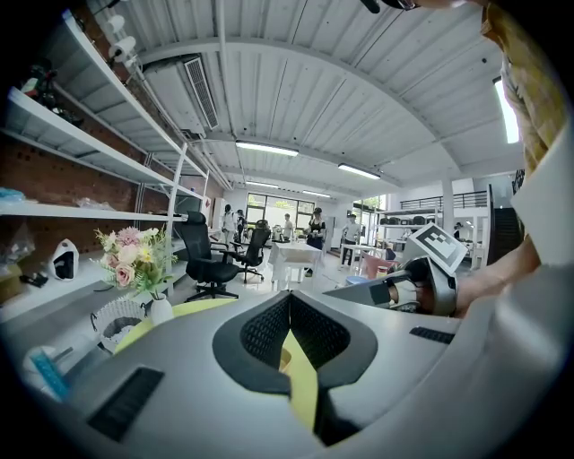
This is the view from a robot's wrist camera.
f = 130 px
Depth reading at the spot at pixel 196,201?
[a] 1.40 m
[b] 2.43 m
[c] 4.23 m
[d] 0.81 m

[b] 2.43 m

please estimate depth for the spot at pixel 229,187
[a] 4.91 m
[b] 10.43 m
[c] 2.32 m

[a] 4.91 m

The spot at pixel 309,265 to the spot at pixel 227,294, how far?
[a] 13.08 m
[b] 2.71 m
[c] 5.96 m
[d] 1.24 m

[d] 1.24 m

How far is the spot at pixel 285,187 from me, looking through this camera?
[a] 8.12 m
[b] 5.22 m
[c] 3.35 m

[b] 5.22 m

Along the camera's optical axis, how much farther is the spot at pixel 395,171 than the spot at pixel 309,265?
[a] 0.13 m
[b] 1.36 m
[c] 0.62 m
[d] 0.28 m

[b] 1.36 m

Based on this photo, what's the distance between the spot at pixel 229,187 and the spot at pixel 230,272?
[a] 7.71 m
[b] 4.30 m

[b] 4.30 m

